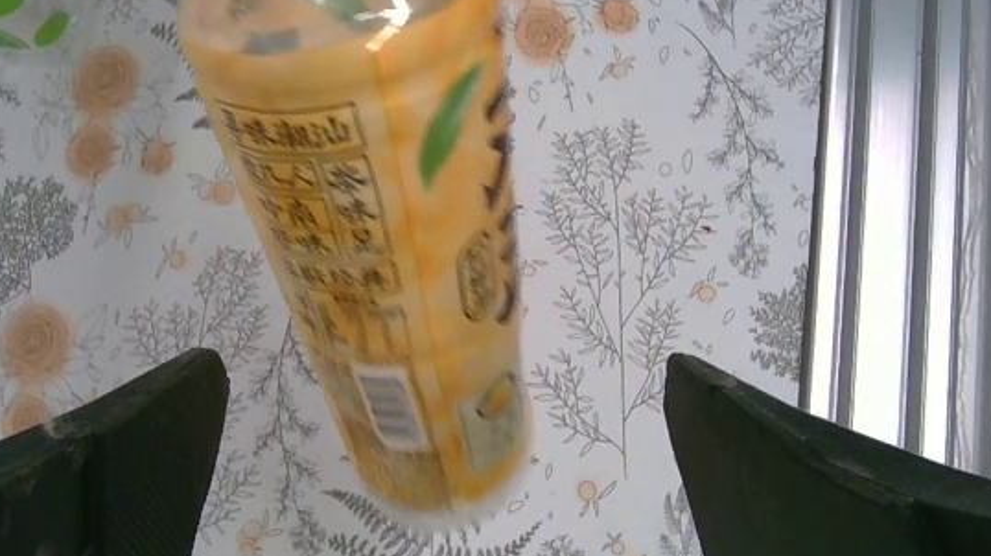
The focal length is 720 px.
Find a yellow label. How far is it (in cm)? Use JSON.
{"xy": [365, 144], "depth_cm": 12.6}
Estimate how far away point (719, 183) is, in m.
0.344
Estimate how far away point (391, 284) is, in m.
0.149
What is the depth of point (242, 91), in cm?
12.3
